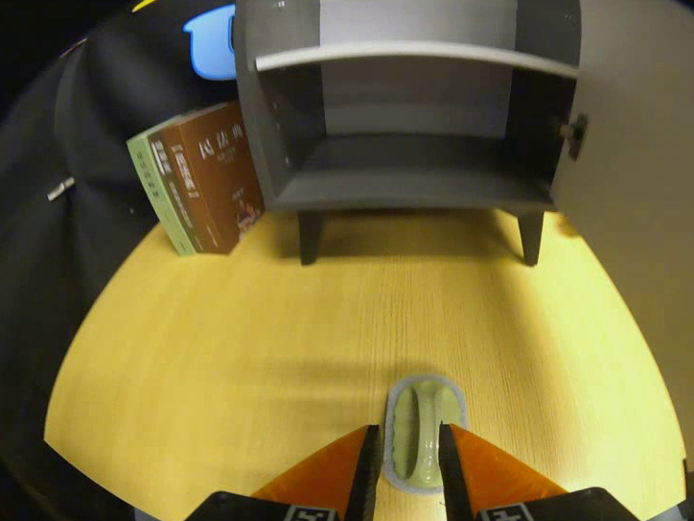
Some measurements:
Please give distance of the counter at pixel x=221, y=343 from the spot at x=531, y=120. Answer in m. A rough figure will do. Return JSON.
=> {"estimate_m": 0.55}
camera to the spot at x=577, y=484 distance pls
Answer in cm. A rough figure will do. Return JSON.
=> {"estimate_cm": 15}
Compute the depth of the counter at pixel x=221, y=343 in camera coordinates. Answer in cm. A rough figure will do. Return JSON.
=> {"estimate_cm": 36}
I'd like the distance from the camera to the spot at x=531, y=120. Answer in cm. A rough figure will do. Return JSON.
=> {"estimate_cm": 36}
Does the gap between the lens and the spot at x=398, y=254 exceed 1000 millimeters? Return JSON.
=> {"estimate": false}
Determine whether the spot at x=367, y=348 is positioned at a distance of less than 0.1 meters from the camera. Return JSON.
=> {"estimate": false}
